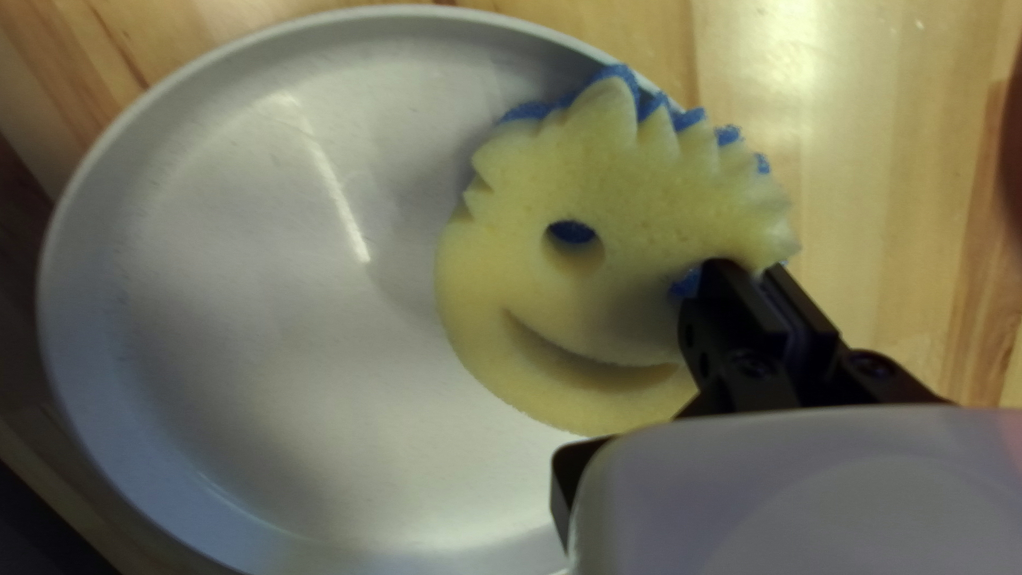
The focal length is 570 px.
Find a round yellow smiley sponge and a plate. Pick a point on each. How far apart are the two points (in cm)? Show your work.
Round yellow smiley sponge: pixel (575, 319), depth ≈ 16.2 cm
Plate: pixel (245, 309), depth ≈ 20.3 cm
Offset in the image plane ≈ 11.4 cm
Depth offset = 20.3 - 16.2 = 4.1 cm
Total distance = sqrt(offset in the image plane^2 + depth offset^2) = sqrt(11.4^2 + 4.1^2) = 12.1 cm
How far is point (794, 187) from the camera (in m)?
0.212
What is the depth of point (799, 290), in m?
0.130
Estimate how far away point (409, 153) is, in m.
0.184
